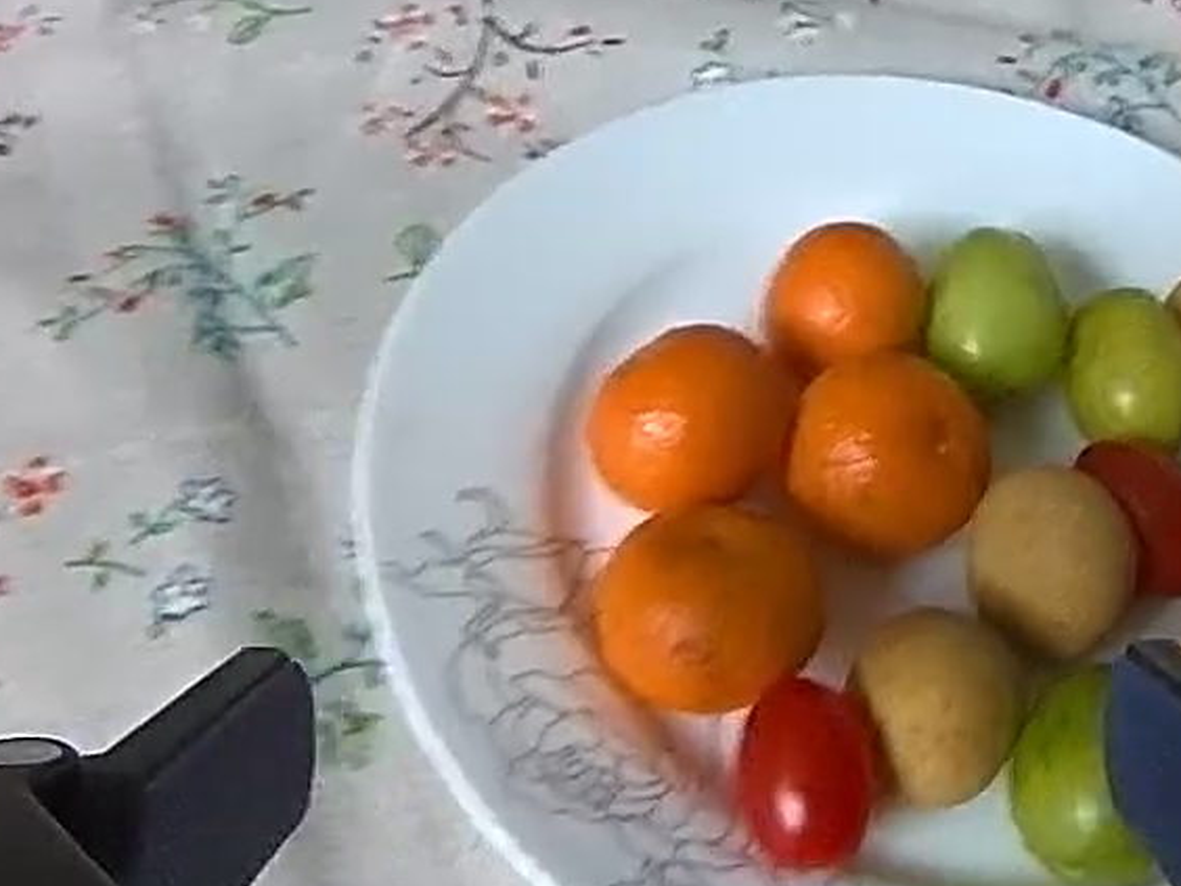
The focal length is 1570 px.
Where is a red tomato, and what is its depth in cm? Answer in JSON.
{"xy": [809, 744], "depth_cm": 21.1}
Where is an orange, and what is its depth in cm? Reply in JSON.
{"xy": [704, 602], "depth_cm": 22.2}
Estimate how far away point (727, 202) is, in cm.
30.6
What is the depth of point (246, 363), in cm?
27.3
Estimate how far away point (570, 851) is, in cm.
20.6
